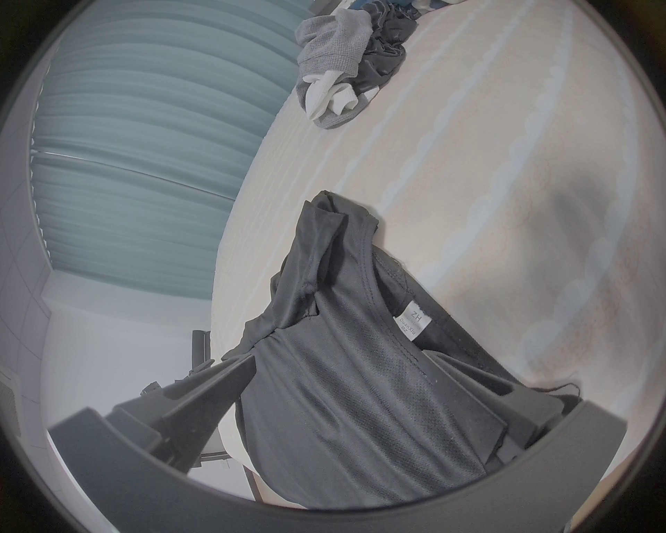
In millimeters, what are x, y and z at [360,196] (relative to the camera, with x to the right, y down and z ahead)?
(30, -73, 181)

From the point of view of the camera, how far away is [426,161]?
12.8 centimetres

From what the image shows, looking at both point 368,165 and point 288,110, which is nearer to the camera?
point 368,165

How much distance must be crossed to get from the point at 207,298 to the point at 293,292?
9.078 feet

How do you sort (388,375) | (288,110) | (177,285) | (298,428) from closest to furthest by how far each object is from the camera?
(388,375), (298,428), (288,110), (177,285)

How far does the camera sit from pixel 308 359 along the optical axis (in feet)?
0.60

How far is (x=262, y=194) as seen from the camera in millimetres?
512

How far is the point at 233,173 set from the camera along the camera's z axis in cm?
126.9

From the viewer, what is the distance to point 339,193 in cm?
20.9

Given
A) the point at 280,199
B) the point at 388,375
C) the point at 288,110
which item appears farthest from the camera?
the point at 288,110

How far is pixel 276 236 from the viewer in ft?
1.10

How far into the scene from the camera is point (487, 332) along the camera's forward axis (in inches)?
3.18

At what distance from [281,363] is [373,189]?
24.8cm

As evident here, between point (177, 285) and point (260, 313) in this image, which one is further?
point (177, 285)

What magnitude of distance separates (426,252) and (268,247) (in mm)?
313

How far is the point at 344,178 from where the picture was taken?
20.8 cm

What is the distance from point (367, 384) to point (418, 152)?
0.657 feet

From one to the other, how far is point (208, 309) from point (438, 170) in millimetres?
2882

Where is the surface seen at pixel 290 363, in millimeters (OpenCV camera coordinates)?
(-54, 125, 212)

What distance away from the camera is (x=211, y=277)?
6.619 ft

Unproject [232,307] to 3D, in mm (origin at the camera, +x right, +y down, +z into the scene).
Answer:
(-327, 133, 536)

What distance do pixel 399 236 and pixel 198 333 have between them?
2702 millimetres
